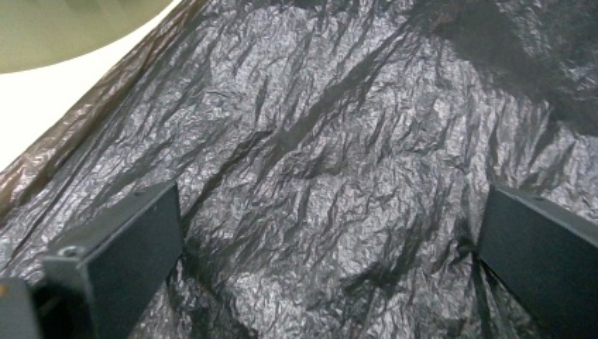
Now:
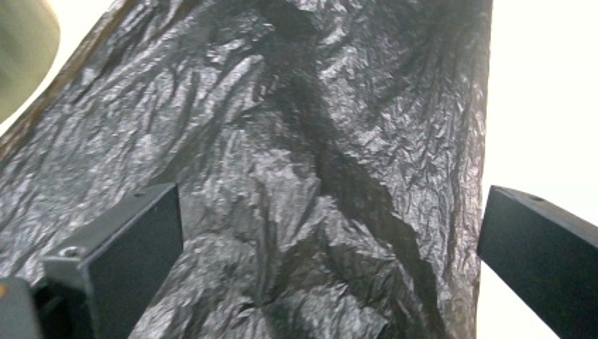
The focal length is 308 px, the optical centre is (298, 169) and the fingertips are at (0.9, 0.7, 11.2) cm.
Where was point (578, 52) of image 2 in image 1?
out of view
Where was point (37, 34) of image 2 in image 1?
out of view
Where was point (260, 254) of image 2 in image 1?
[478, 184]
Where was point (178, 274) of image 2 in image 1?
[381, 194]
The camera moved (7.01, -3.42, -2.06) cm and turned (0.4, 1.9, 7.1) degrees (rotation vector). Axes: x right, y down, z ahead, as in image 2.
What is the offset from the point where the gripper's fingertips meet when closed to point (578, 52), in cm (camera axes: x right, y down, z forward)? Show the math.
Match in image 1: out of view, so can't triangulate
Depth by eye: about 17.1 cm
Right of the camera: about 15.7 cm
Down from the camera: about -6.5 cm
From the fingertips = (right, down, depth) - fingertips = (15.7, -6.5, 17.1) - (0.9, 0.7, 11.2) = (14.8, -7.2, 5.9) cm
Between the fingers? no
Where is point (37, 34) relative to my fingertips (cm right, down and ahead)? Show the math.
Match in image 1: out of view, so can't triangulate
Depth by eye: about 17.7 cm
Right of the camera: about -15.2 cm
Down from the camera: about -7.8 cm
From the fingertips = (right, down, depth) - fingertips = (-15.2, -7.8, 17.7) - (0.9, 0.7, 11.2) = (-16.1, -8.5, 6.5) cm
Between the fingers? no
